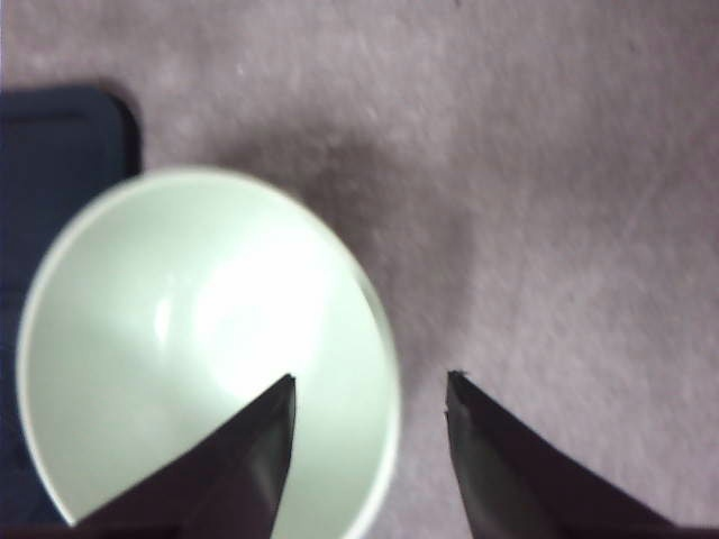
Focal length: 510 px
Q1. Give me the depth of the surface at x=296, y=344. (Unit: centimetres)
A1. ~21.3 centimetres

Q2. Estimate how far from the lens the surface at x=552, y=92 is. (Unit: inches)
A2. ~7.3 inches

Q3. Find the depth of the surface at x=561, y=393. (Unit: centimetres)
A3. ~18.7 centimetres

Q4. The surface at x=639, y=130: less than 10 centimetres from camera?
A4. No

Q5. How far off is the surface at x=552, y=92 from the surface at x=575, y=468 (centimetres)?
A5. ~14.7 centimetres

